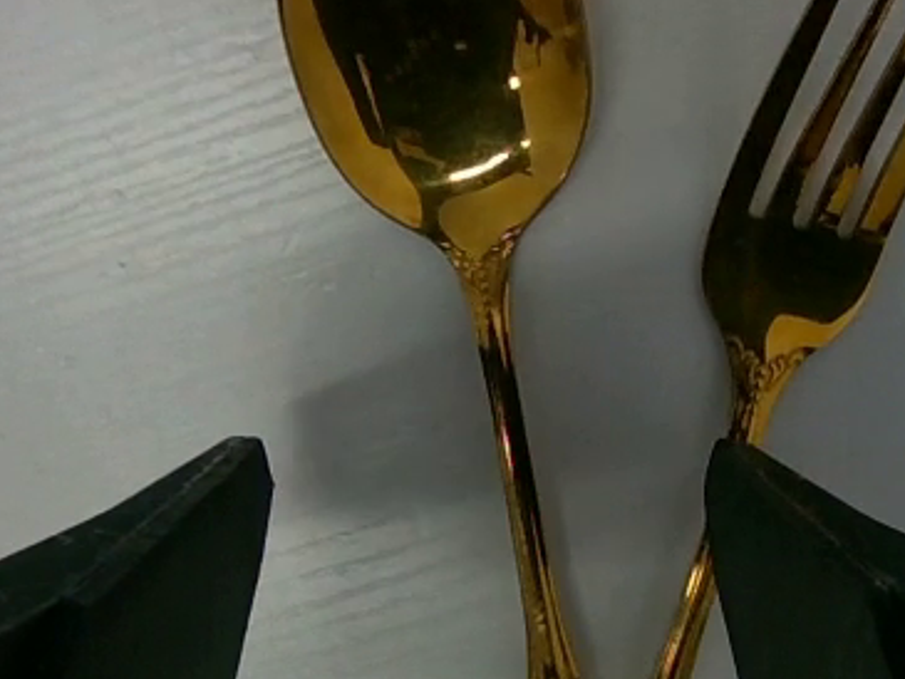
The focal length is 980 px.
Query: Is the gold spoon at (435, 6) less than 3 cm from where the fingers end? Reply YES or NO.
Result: NO
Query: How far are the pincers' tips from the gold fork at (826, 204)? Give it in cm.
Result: ~6.5 cm
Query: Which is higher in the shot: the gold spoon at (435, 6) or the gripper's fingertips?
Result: the gold spoon at (435, 6)
